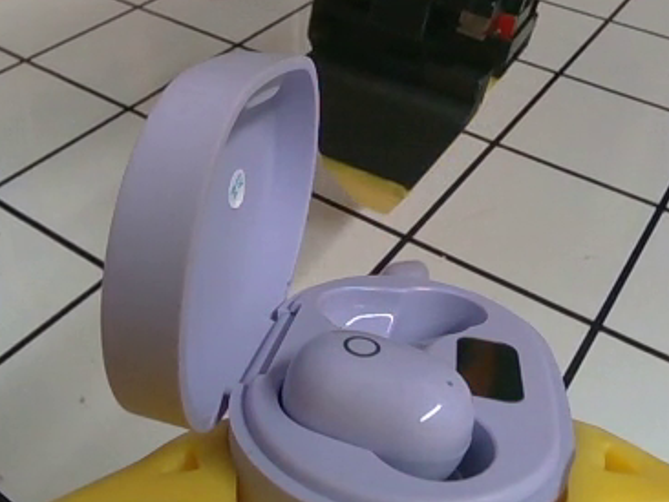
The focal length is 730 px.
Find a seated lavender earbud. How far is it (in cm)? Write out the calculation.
Position in the image: (371, 398)
Edges: (294, 356), (470, 437)
Span in pixels = √((470 − 294)² + (437 − 356)²) = 194 px
True span ≈ 2.1 cm
Distance = focal length × true span ÷ span in pixels = 730 × 2.1 ÷ 194 = 7.9 cm
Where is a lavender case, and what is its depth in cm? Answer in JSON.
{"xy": [346, 497], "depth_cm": 6.8}
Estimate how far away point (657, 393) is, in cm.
29.9
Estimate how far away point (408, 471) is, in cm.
7.3
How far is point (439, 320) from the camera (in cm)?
11.1
